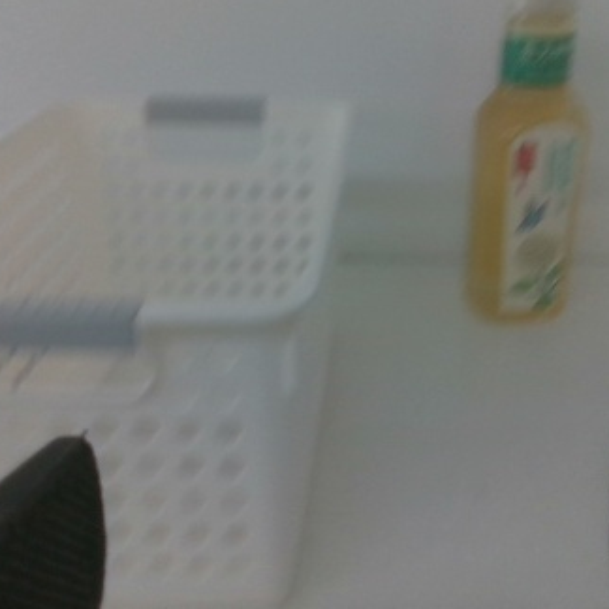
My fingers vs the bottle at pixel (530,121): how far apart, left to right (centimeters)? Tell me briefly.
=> My estimate is 10.8cm to the right.
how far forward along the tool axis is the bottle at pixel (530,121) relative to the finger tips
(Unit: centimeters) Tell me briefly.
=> 37.3cm or so.
